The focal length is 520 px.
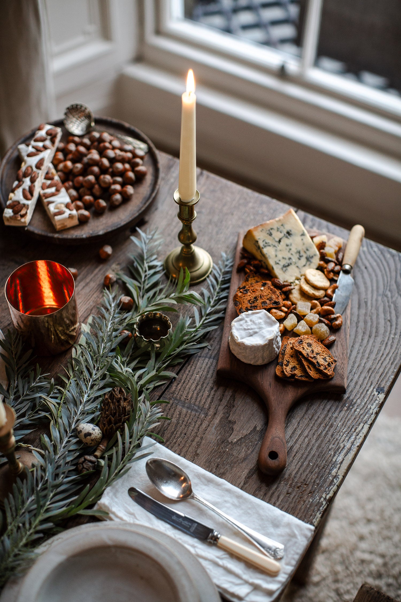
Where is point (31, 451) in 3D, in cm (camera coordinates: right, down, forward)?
(-31, 27, 93)

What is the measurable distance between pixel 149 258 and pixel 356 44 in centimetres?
192

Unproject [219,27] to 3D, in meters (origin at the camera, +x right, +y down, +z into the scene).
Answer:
(0.10, -1.36, 2.58)

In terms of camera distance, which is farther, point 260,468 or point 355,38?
point 355,38

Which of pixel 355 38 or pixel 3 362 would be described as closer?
pixel 3 362

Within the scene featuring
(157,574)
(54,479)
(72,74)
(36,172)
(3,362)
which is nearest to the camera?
(157,574)

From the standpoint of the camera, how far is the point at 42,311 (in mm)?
1120

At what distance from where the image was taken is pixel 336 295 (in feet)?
3.81

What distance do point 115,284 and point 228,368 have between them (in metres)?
0.35

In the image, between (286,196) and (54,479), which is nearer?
(54,479)

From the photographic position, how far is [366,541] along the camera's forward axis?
165cm

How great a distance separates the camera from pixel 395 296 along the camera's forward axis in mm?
1201

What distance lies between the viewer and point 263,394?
3.32 ft

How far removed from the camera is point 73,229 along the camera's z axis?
4.12ft

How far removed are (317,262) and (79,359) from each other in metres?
0.59

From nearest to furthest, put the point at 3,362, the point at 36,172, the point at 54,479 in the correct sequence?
the point at 54,479 < the point at 3,362 < the point at 36,172

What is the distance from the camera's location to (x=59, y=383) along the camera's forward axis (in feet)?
3.40

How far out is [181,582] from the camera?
718 millimetres

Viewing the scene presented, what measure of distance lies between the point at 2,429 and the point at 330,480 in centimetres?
57

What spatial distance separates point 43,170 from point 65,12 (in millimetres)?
1212

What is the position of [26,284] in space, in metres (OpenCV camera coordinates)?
(-0.36, -0.04, 1.08)

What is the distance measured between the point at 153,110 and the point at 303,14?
811mm

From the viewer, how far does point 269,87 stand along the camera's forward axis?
2303 millimetres
